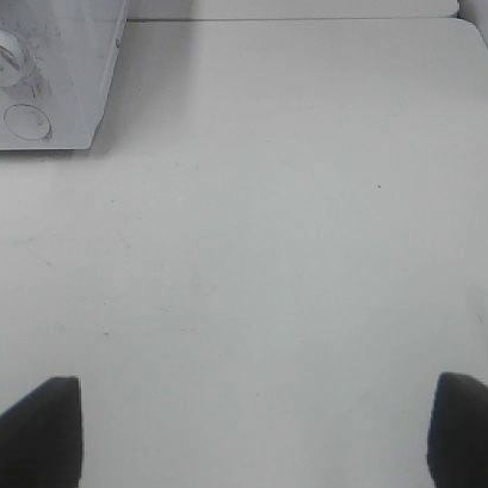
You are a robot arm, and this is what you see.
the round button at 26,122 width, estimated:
36 millimeters
